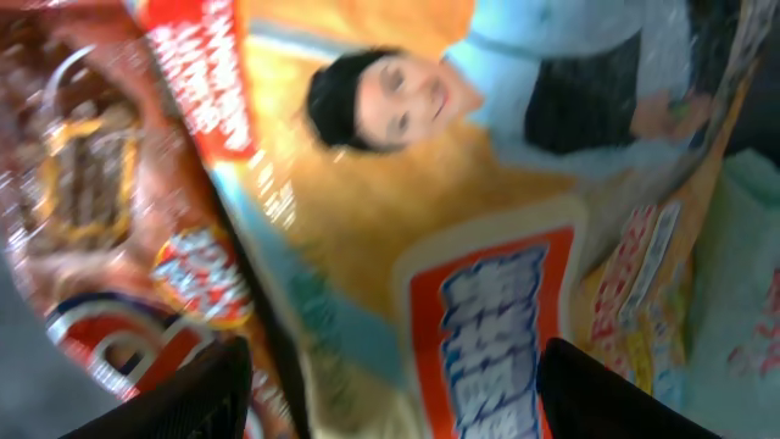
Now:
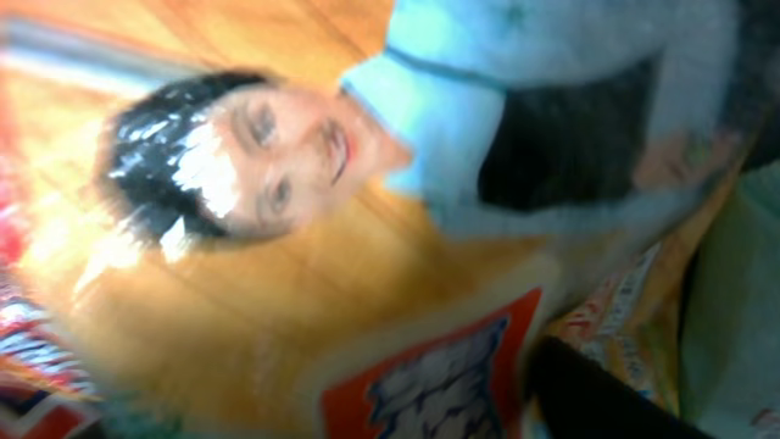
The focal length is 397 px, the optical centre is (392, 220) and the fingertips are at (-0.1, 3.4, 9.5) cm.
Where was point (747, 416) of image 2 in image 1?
[721, 355]
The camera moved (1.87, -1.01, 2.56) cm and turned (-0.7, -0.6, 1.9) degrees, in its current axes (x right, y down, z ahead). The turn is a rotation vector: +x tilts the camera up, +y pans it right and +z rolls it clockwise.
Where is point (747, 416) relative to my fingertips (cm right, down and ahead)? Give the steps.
Same point in image 1: (721, 355)
Lens distortion: small
With the camera's turn undone = (721, 355) rotated by (0.7, 0.6, -1.9) degrees = (731, 340)
Parallax in y = 340 − 416 = -76 px
Pixels from centre = 340 − 220 = 120 px
Depth = (focal length × move down − pixels from centre × move ahead) ÷ parallax = (397 × (-1.01) − 120 × 2.56) ÷ (-76) = (-400.97 − 307.2) ÷ (-76) = -708.17 ÷ (-76) = 9.3 cm
Right of the camera = (x − centre x) × depth ÷ focal length = (747 − 392) × 9.3 ÷ 397 = 8.3 cm
Down from the camera = (y − centre y) × depth ÷ focal length = (416 − 220) × 9.3 ÷ 397 = 4.6 cm
From the fingertips = (right, down, depth) − fingertips = (8.3, 4.6, 9.3) − (-0.1, 3.4, 9.5) = (8.4, 1.2, -0.2) cm
Between the fingers? no
